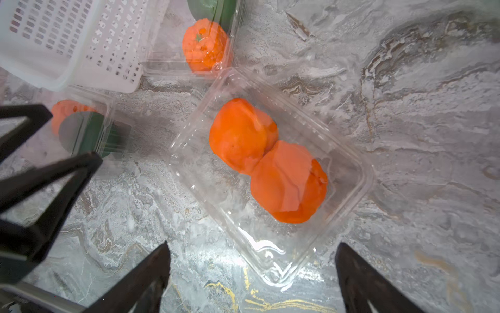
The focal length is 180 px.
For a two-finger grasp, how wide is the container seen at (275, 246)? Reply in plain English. The span of the container seen at (275, 246) from edge to edge is 234 millimetres.
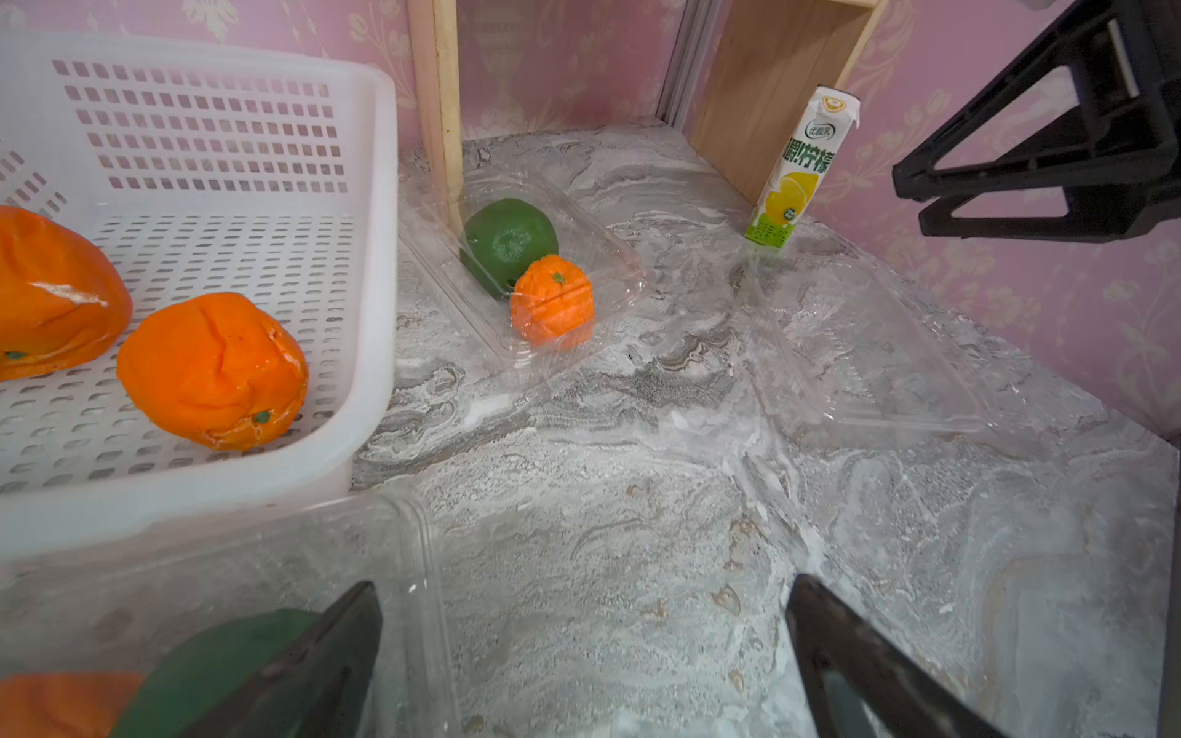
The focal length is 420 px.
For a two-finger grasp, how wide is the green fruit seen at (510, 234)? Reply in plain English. The span of the green fruit seen at (510, 234) from edge to edge is 69 millimetres.
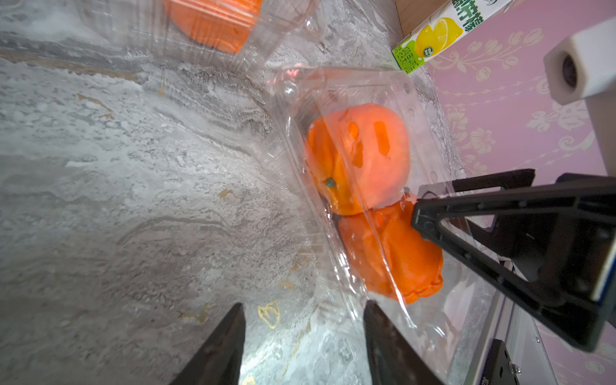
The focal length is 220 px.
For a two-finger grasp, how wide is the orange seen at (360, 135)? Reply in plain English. The span of the orange seen at (360, 135) from edge to edge is 73 millimetres.
